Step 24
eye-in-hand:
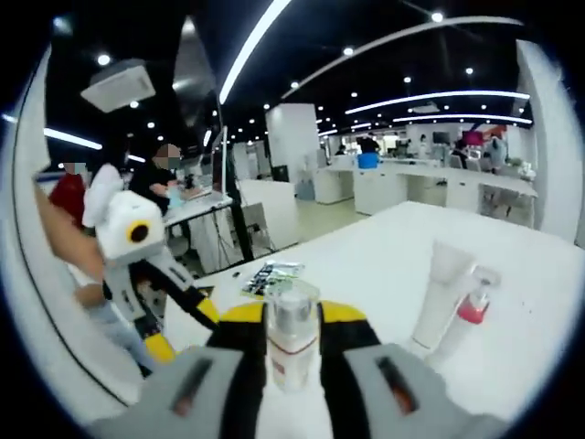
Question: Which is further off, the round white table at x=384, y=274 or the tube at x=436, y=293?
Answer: The round white table.

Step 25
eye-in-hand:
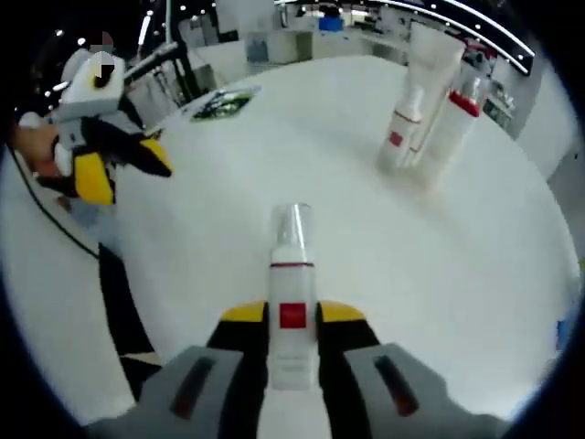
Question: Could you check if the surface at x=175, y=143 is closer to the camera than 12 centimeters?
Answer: No.

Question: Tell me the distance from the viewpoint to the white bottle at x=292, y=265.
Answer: Roughly 10.6 centimeters.

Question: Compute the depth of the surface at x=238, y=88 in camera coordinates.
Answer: Roughly 39.7 centimeters.

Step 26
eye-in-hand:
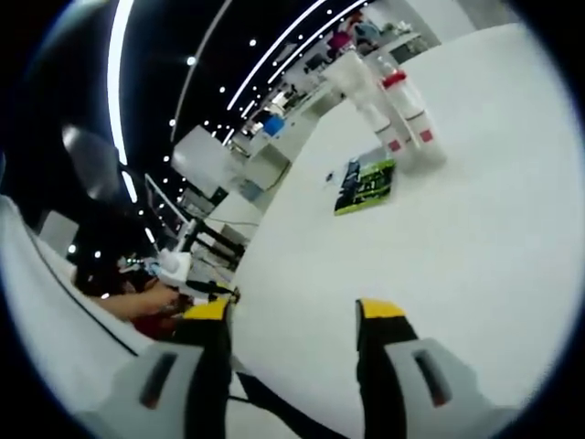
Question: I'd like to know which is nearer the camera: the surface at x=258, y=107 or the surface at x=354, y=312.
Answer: The surface at x=354, y=312.

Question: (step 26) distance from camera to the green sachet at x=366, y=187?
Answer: Roughly 30.6 centimeters.

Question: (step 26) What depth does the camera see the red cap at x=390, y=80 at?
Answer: Roughly 17.1 centimeters.

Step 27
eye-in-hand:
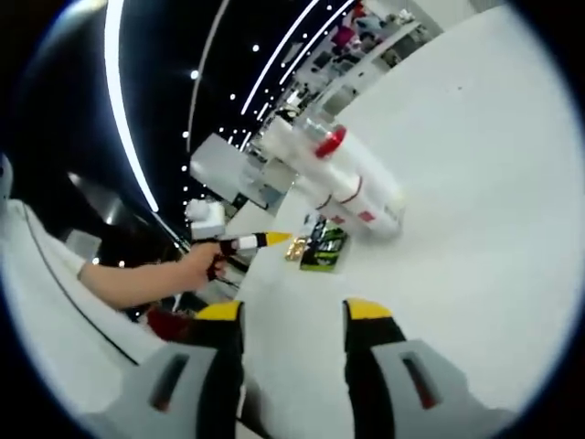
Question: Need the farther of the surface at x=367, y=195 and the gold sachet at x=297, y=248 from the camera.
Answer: The gold sachet at x=297, y=248.

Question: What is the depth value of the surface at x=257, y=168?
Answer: Roughly 398.8 centimeters.

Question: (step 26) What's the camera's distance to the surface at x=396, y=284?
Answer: Roughly 16.4 centimeters.

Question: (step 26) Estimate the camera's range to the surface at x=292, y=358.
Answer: Roughly 19.3 centimeters.

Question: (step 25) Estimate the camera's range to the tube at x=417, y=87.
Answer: Roughly 12.5 centimeters.

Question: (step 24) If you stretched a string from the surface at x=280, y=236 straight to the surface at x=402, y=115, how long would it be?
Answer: Roughly 564.2 centimeters.

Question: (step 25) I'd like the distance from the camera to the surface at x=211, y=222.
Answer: Roughly 19.3 centimeters.

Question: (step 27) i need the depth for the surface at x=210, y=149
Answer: Roughly 420.8 centimeters.

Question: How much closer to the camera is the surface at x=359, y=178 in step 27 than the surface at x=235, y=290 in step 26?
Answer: 27.3 centimeters.

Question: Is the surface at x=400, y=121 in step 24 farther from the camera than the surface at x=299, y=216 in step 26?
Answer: Yes.

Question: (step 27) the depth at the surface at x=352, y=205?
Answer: Roughly 18.4 centimeters.

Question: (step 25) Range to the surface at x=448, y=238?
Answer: Roughly 16.5 centimeters.

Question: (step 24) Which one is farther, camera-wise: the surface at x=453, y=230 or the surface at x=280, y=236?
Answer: The surface at x=280, y=236.

